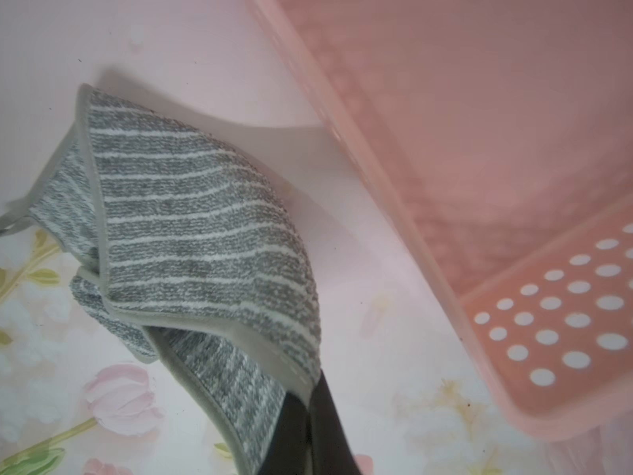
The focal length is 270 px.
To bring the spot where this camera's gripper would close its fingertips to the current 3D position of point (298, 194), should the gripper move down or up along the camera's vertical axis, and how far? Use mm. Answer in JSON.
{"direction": "up", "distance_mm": 78}

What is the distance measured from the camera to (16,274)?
0.689 feet

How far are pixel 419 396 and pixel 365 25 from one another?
243 millimetres

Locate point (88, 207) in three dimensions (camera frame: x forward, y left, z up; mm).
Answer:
(183, 165, 20)

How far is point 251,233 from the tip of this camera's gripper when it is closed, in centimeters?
7.8

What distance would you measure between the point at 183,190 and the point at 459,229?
0.180 m

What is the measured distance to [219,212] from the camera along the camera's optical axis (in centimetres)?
15.7

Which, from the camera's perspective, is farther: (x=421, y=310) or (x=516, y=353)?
(x=421, y=310)

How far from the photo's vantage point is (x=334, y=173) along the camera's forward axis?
18.4cm

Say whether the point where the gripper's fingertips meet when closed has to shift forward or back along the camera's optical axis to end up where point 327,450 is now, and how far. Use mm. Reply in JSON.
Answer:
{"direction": "back", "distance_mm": 34}

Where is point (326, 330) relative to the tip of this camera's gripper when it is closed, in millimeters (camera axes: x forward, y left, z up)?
(109, -11, -17)

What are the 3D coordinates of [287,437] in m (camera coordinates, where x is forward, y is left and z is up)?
(0.065, 0.007, -0.045)

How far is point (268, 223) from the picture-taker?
141 millimetres

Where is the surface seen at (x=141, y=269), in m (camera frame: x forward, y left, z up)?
(0.156, 0.106, -0.018)

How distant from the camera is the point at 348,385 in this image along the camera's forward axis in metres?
0.212

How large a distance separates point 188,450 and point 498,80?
347mm

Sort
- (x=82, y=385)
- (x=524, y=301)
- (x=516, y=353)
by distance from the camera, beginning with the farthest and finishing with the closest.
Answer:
(x=82, y=385) > (x=524, y=301) > (x=516, y=353)

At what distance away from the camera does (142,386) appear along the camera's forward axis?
0.222 metres

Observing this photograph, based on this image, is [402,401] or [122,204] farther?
[402,401]

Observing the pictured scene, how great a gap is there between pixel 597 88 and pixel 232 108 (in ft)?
0.726

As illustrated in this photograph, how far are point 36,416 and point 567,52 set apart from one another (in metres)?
0.479

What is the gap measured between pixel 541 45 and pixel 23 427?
0.489 metres

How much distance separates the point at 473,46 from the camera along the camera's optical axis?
0.159 m

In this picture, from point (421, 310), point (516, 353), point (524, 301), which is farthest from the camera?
point (421, 310)

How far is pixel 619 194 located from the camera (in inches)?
6.67

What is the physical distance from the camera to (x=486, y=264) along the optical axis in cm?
18.2
